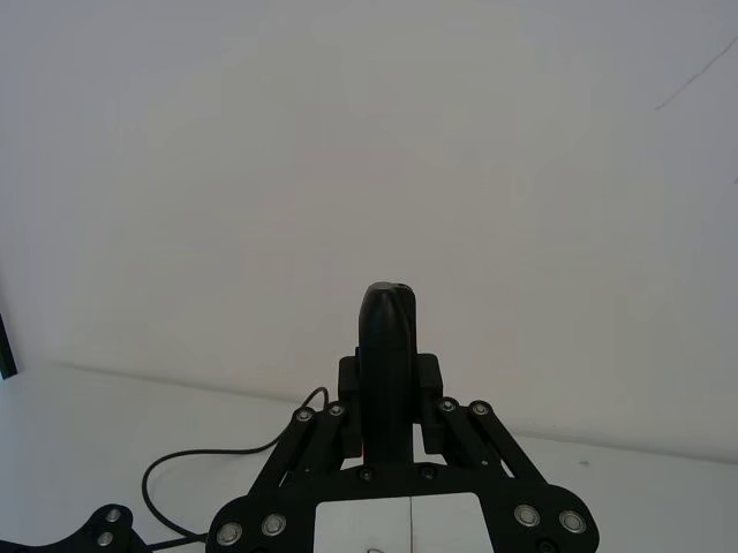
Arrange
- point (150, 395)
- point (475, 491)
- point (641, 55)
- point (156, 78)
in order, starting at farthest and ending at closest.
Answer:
point (150, 395) > point (156, 78) > point (641, 55) > point (475, 491)

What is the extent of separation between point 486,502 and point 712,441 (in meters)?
0.526

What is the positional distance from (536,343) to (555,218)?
5.55 inches

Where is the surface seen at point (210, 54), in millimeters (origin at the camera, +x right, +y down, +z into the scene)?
(-167, -231, 466)

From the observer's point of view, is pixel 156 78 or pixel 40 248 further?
pixel 40 248

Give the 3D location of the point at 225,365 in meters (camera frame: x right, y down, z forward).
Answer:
(-0.195, 0.119, 0.605)

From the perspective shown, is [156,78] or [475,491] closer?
[475,491]

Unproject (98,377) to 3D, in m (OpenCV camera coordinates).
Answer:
(-0.379, 0.140, 0.624)

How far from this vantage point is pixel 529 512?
0.325ft

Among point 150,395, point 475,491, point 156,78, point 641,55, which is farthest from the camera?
point 150,395

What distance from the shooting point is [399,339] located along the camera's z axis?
0.516 ft

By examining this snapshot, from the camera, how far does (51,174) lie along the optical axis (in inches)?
21.97

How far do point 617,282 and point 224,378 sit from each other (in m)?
0.492

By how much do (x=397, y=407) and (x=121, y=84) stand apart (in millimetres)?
515

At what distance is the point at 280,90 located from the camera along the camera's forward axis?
0.464m

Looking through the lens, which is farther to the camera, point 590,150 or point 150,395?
point 150,395

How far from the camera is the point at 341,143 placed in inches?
18.52

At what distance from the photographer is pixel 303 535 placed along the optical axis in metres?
0.095

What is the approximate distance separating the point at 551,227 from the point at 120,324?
1.842 ft

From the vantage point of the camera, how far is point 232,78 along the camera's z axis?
1.544ft

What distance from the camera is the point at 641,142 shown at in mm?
415

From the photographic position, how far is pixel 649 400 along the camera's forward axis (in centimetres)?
49.2

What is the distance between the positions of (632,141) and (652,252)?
112mm
